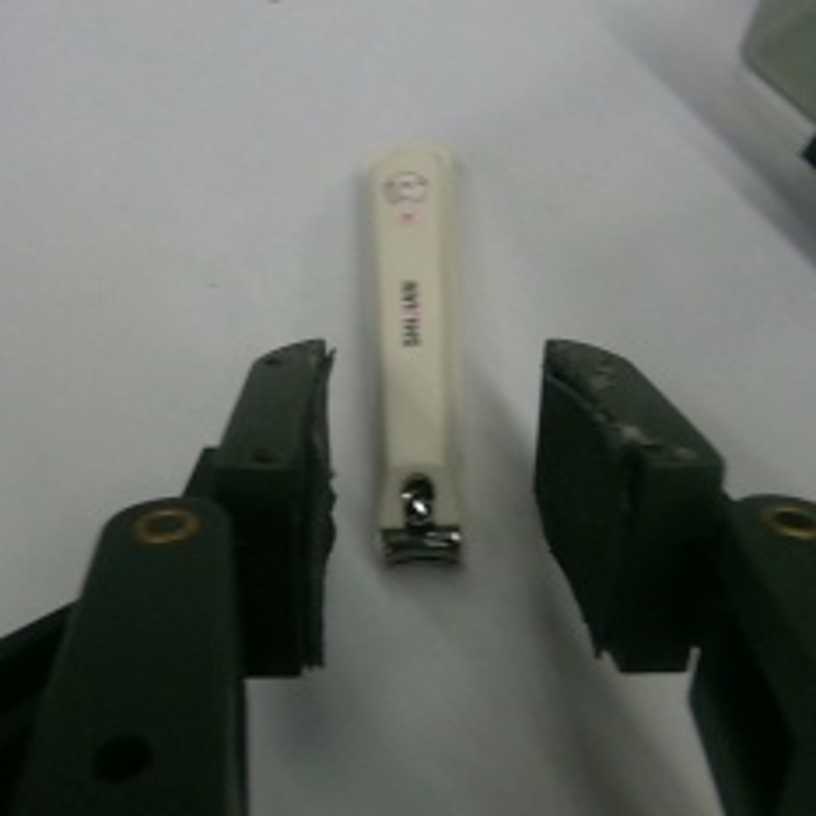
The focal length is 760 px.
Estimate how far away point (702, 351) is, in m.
0.120
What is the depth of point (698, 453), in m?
0.074
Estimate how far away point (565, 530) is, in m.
0.090
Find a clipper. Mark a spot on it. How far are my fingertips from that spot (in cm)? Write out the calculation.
Where the fingertips would meet: at (440, 464), depth ≈ 11.2 cm
Clipper: at (411, 173), depth ≈ 12.8 cm
Forward = object depth − fingertip depth = 12.8 − 11.2 = 1.6 cm
Right of the fingertips ≈ -0.4 cm
Down from the fingertips ≈ -4.8 cm
Distance = √(forward² + right² + down²) = √(1.6² + (-0.4)² + (-4.8)²) = 5.1 cm
